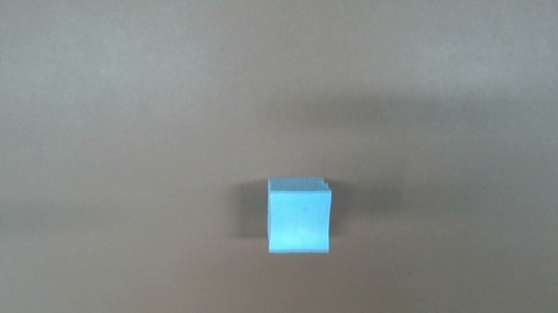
| estimated width of the blue block | 5.8 cm |
